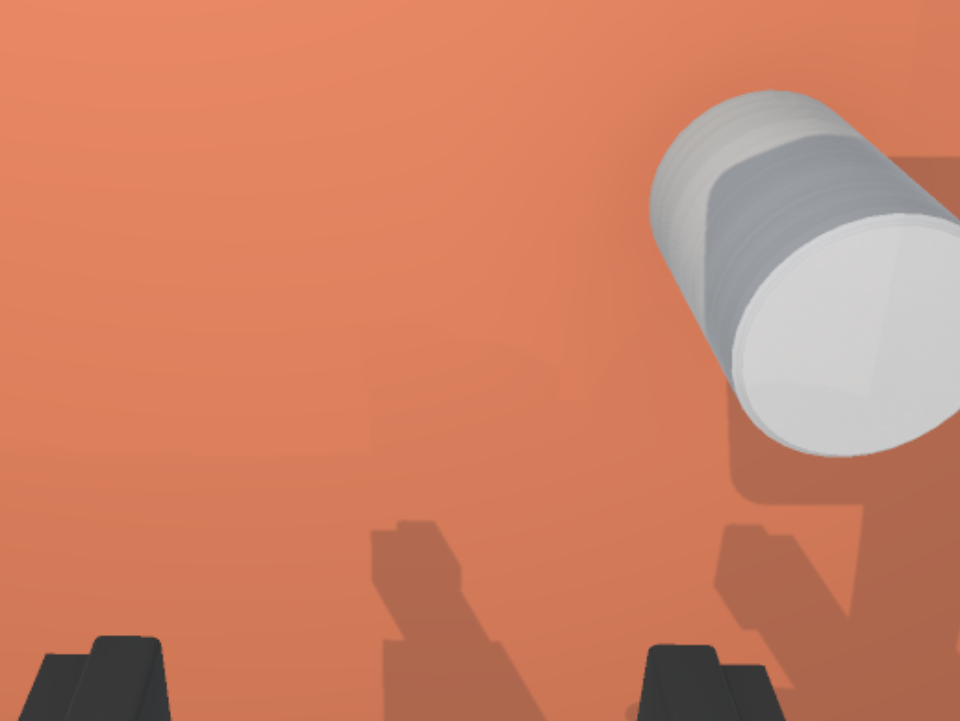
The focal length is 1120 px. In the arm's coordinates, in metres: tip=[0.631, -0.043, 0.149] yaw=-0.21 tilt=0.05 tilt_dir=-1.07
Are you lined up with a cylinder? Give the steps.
Cylinder: pixel (821, 275)
Spot straight below the gripper: (392, 265)
Offset right in the picture ≈ 0.056 m
Offset up in the picture ≈ 0.025 m
Picture right, in the arm's axes = (cos(yaw), sin(yaw)) = (cos(-0.21), sin(-0.21)) = (0.978, -0.208)
Picture up, in the arm's axes = (-sin(yaw), cos(yaw)) = (0.208, 0.978)
Move = offset right · picture right + offset up · picture up = 0.056 · (0.978, -0.208) + 0.025 · (0.208, 0.978) = (0.060, 0.013) m
Target = tip + move = (0.631, -0.043) + (0.060, 0.013) = (0.691, -0.030) m
Distance to move = √(0.060² + 0.013²) = 0.061 m
Lined up (within 0.02 m)? 0.061 ≥ 0.02, so no
